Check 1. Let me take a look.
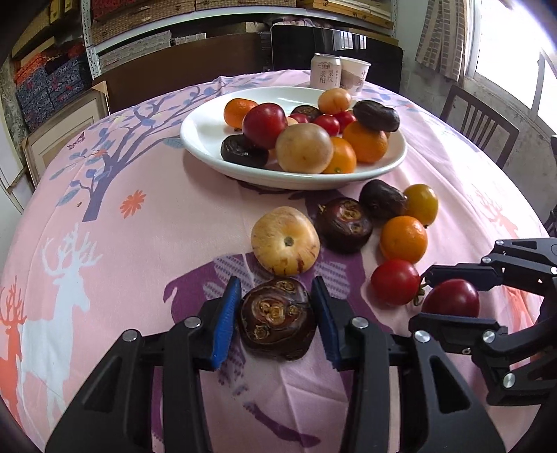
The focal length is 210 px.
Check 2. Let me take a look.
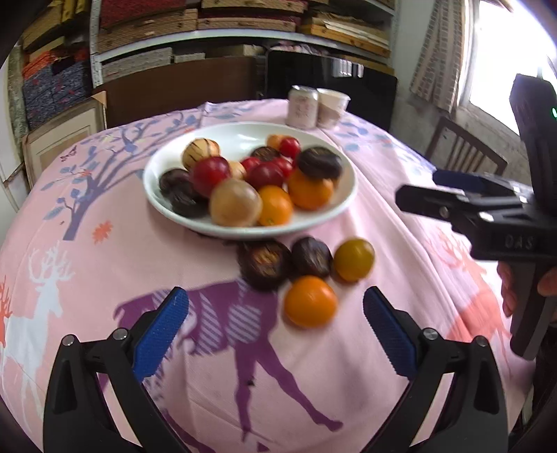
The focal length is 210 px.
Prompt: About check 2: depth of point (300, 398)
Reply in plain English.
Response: Its depth is about 108mm.

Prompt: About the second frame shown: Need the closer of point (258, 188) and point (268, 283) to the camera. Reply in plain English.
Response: Point (268, 283) is nearer the lens.

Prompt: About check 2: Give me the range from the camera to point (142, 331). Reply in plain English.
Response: The depth is 67mm.

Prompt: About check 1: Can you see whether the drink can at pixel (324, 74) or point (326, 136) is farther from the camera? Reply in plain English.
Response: That's the drink can at pixel (324, 74).

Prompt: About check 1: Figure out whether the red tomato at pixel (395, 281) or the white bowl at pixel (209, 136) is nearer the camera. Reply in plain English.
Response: The nearer one is the red tomato.

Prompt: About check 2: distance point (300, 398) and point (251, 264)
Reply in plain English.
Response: Roughly 105mm.

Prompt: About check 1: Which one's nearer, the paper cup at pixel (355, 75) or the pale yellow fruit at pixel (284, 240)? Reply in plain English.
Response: The pale yellow fruit is nearer the lens.

